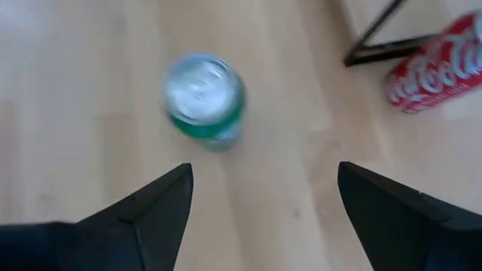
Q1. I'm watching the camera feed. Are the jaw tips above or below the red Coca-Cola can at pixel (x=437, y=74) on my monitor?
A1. below

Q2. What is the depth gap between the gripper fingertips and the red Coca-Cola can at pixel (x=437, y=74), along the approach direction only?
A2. about 0.137 meters

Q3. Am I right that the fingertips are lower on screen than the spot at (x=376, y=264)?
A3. no

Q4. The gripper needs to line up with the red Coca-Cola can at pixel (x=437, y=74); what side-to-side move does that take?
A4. right by 0.174 meters

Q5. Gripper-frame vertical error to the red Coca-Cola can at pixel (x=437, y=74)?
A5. up by 0.029 meters

